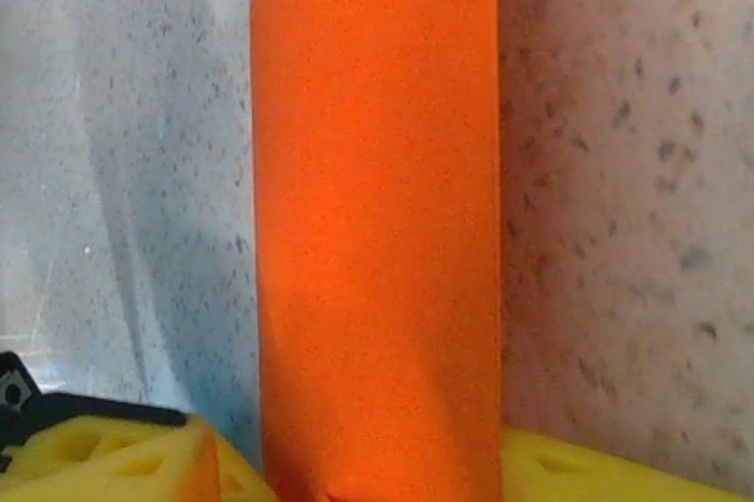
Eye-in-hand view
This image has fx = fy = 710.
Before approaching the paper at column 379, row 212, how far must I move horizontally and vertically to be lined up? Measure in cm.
right by 0.6; up by 1.5
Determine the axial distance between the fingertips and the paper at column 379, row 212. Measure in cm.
4.3
